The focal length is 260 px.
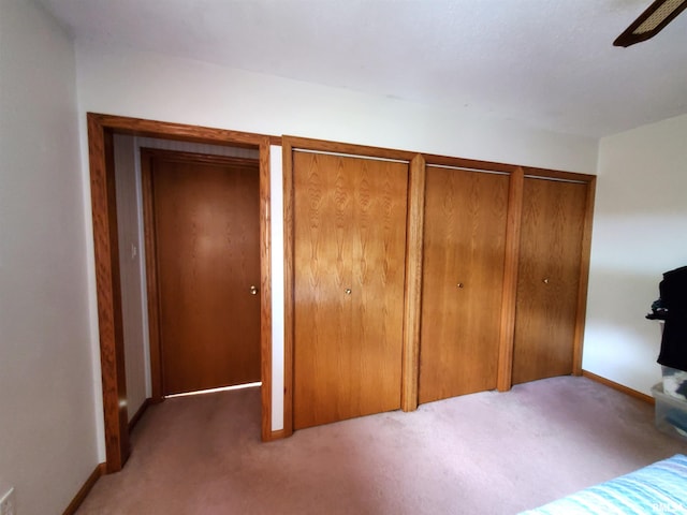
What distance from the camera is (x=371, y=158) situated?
1771 millimetres

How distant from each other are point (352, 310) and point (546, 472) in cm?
145

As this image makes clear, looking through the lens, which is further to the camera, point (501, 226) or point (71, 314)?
point (501, 226)

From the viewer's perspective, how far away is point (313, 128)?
1.63 meters

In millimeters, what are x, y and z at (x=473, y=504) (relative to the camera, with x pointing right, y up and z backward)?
(655, -1243, -1290)

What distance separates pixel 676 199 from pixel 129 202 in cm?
407

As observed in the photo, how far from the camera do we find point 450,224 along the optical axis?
79.2 inches

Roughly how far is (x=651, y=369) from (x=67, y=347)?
398 cm

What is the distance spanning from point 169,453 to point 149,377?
72cm

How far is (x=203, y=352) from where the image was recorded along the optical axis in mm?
2189

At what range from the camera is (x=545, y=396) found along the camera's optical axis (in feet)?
7.26

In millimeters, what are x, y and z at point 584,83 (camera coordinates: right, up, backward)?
(1475, 1068, -1571)

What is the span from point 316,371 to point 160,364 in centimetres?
132

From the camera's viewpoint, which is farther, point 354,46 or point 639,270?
point 639,270

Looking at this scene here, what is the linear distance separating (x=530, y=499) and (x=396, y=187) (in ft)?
6.28

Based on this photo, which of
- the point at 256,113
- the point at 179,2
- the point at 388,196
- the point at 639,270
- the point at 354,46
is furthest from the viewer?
the point at 639,270

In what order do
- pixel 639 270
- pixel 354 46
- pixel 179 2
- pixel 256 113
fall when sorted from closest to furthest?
pixel 179 2 < pixel 354 46 < pixel 256 113 < pixel 639 270

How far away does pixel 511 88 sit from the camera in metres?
1.64

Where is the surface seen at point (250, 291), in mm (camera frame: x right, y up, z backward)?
(-815, -297, -2254)

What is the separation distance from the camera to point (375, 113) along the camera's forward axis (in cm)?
175

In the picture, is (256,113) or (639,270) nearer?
(256,113)

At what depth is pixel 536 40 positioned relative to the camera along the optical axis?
1.23 meters

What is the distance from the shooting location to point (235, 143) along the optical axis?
1.52 metres
